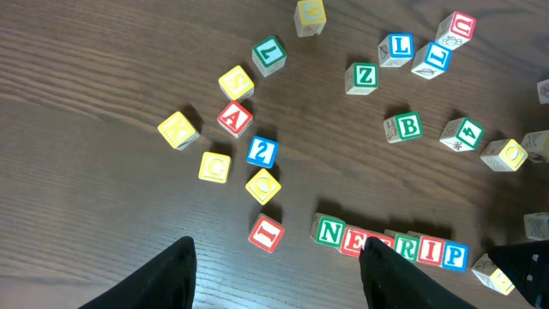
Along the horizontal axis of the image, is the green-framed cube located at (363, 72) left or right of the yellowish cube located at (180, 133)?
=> Right.
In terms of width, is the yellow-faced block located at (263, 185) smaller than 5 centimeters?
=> Yes.
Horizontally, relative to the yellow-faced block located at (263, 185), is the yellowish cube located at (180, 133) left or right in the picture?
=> Left.
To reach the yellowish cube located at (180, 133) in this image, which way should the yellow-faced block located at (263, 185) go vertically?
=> Up.
